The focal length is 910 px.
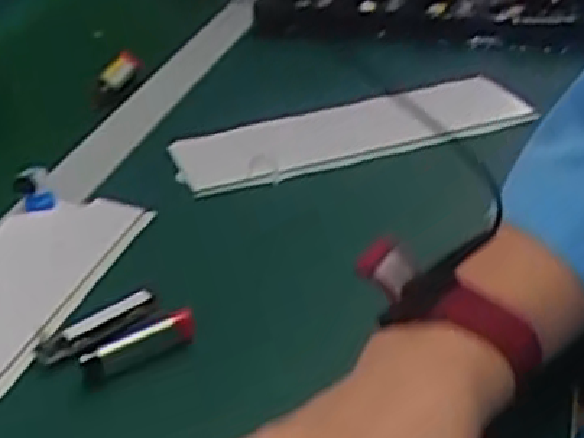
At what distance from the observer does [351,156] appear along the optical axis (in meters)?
0.590

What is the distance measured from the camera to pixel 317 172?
574mm

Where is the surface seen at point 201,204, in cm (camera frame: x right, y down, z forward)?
(-5.5, -0.9, 54.9)

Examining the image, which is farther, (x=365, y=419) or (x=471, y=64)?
(x=471, y=64)

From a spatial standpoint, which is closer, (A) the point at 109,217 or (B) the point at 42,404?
(B) the point at 42,404

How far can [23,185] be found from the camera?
0.548 m

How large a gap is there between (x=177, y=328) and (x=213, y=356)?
0.106 ft

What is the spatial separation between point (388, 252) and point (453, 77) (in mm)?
362

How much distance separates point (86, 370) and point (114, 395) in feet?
0.058

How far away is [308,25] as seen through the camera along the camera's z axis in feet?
2.522

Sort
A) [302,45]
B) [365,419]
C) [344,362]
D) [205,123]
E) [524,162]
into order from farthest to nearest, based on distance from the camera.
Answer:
[302,45] → [205,123] → [344,362] → [524,162] → [365,419]

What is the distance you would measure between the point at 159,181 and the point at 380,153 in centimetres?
14.5

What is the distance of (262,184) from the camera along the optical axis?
566 mm

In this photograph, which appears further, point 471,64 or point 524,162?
point 471,64

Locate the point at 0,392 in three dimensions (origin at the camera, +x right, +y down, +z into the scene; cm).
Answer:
(-13.6, 8.1, 42.0)

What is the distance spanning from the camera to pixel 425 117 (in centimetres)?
65.6

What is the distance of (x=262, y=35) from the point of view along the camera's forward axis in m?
0.758

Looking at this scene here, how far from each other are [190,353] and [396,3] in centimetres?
45.8

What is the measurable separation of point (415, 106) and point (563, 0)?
21.6cm

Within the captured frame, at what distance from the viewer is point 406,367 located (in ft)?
1.042

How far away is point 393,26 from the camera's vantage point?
2.496ft

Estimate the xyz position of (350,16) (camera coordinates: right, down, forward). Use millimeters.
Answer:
(50, -174, 782)

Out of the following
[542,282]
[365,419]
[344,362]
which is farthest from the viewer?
[344,362]
